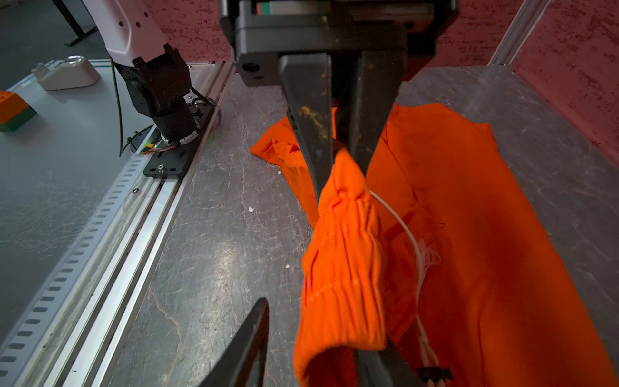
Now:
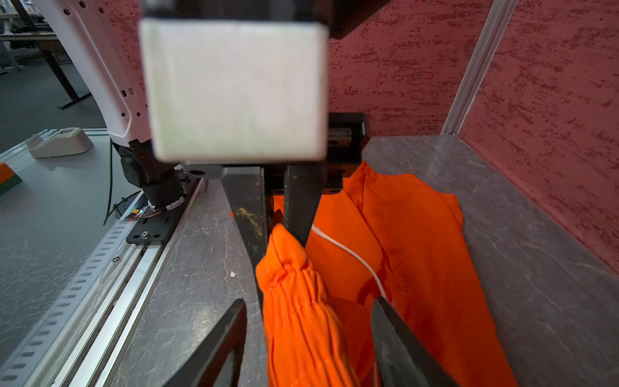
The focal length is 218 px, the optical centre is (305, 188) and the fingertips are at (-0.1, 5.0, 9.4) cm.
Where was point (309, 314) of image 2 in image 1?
[355, 239]
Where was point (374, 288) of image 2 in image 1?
[400, 228]
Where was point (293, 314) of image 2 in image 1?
[339, 235]
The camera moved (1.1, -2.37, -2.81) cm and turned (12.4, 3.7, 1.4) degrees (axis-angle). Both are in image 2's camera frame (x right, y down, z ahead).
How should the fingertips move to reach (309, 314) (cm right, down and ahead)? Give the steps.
Same point in image 1: (355, 239)
Lens distortion: small
Corrected for the turn = (355, 239) rotated by (-12.4, -3.7, -1.4) degrees = (346, 290)
Parallax in x = 346 − 309 = 37 px
Pixels from centre = 346 − 305 = 41 px
Depth = (focal length × move right − pixels from centre × move ahead) / parallax = (218 × 1.1 − 41 × (-2.81)) / 37 = (239.8 − (-115.21)) / 37 = 355.01 / 37 = 9.6 cm
Right of the camera ≈ 0.1 cm
Down from the camera ≈ 5.2 cm
From the fingertips = (right, down, depth) − fingertips = (0.1, 5.2, 9.6) − (-0.1, 5.0, 9.4) = (0.2, 0.2, 0.2) cm
Between the fingers? yes
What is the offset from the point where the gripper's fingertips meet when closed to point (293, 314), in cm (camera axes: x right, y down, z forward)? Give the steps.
Same point in image 1: (339, 235)
Lens distortion: small, but non-square pixels can throw off triangulation
Depth ≈ 8.9 cm
Right of the camera ≈ -0.5 cm
Down from the camera ≈ 4.8 cm
From the fingertips = (right, down, depth) − fingertips = (-0.5, 4.8, 8.9) − (-0.1, 5.0, 9.4) = (-0.4, -0.2, -0.5) cm
Between the fingers? yes
